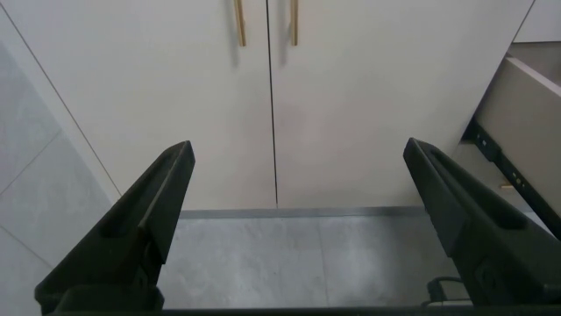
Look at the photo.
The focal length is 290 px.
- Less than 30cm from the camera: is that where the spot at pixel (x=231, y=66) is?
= no
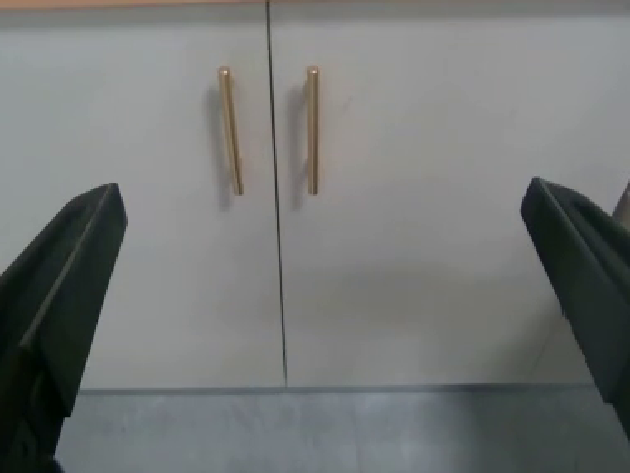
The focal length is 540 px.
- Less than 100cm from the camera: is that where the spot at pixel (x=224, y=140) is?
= yes
